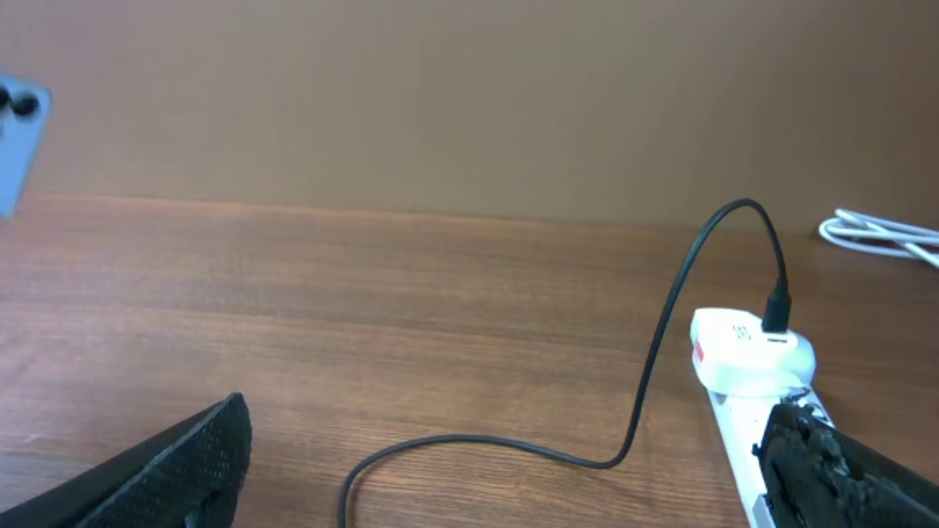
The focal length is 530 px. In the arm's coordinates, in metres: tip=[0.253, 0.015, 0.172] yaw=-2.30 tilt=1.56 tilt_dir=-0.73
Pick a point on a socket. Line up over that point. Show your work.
Socket: pixel (18, 98)
Where the gripper would land: below the picture
Gap right in the picture ≈ -0.229 m
Gap up in the picture ≈ 0.177 m
Picture right, in the arm's axes = (cos(yaw), sin(yaw)) = (cos(-2.30), sin(-2.30)) = (-0.666, -0.746)
Picture up, in the arm's axes = (-sin(yaw), cos(yaw)) = (0.746, -0.666)
Move = gap right × picture right + gap up × picture up = -0.229 × (-0.666, -0.746) + 0.177 × (0.746, -0.666) = (0.285, 0.053) m
New position = tip + move = (0.253, 0.015) + (0.285, 0.053) = (0.538, 0.068) m
Distance to move = √(0.285² + 0.053²) = 0.290 m
Lined up to begin with (within 0.02 m)? 0.290 ≥ 0.02, so no
